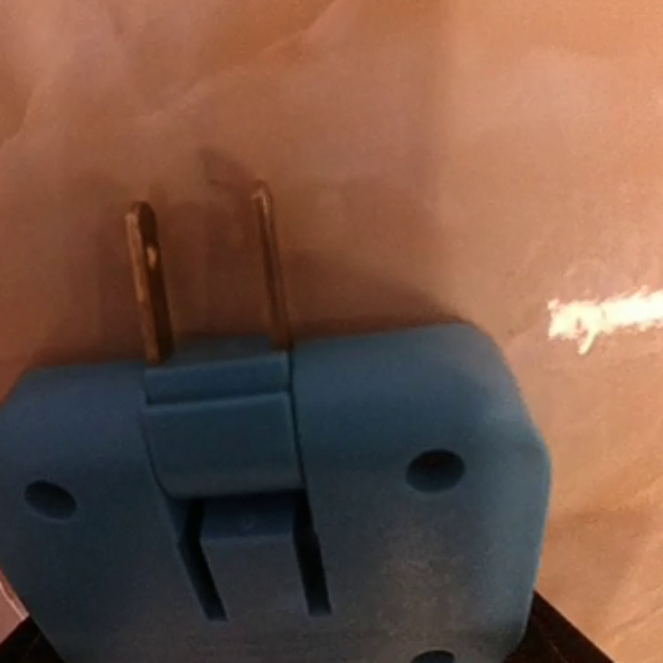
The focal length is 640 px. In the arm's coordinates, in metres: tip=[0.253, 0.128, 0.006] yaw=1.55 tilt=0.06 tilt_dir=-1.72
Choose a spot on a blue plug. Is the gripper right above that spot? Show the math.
Blue plug: pixel (231, 520)
Where the gripper would land: (287, 625)
Error right in the image ≈ -0.005 m
Error up in the image ≈ 0.039 m
Image right, in the arm's axes = (cos(yaw), sin(yaw)) = (cos(1.55), sin(1.55)) = (0.021, 1.000)
Image up, in the arm's axes = (-sin(yaw), cos(yaw)) = (-1.000, 0.021)
Move = error right × image right + error up × image up = -0.005 × (0.021, 1.000) + 0.039 × (-1.000, 0.021) = (-0.039, -0.004) m
Target = tip + move = (0.253, 0.128) + (-0.039, -0.004) = (0.214, 0.124) m
Distance to move = √((-0.039)² + (-0.004)²) = 0.039 m
Lined up (within 0.02 m)? 0.039 ≥ 0.02, so no
